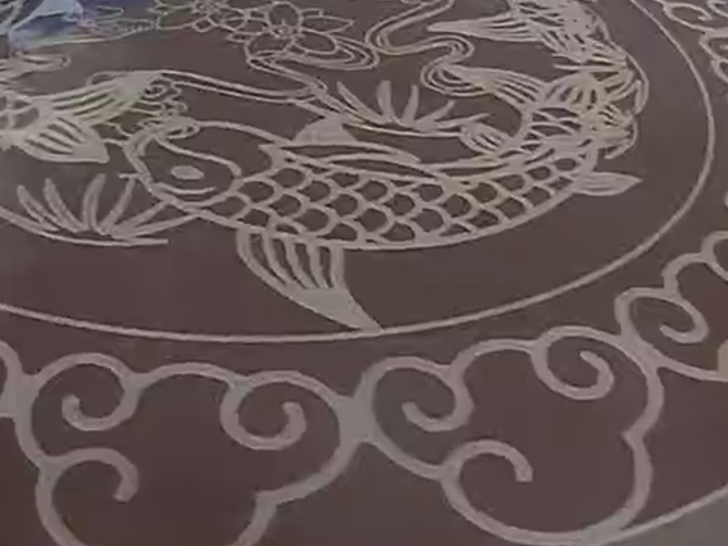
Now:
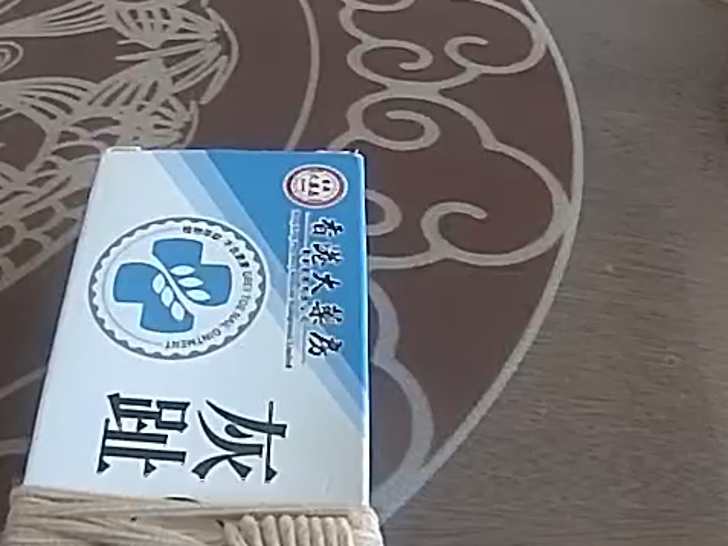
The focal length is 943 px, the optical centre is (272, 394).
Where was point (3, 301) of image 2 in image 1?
[532, 228]
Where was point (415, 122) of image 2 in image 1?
out of view
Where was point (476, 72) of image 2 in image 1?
out of view
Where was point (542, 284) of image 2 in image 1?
out of view
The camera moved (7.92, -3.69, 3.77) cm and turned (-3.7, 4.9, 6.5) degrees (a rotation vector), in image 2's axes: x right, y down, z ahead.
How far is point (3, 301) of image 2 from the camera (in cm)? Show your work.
Match in image 1: (532, 228)
Lens distortion: too large to triangulate
Estimated depth ≈ 15.5 cm
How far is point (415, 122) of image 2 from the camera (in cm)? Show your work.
Match in image 1: out of view, so can't triangulate
Estimated depth ≈ 18.3 cm
